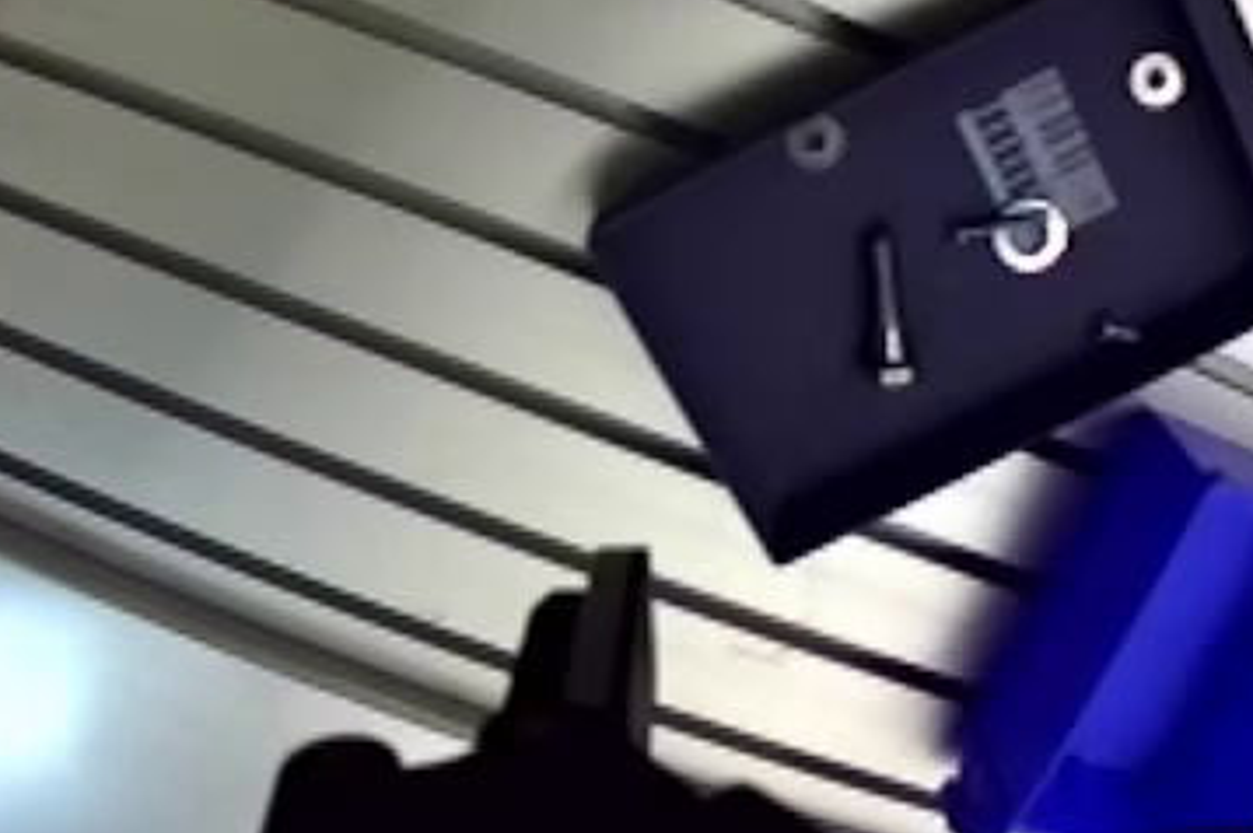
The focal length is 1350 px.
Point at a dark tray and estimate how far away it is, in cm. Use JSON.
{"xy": [733, 253], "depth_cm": 42.2}
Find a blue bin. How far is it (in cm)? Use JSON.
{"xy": [1142, 733], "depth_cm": 50.0}
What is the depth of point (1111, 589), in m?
0.421
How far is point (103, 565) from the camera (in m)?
0.461
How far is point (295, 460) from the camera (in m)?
0.452
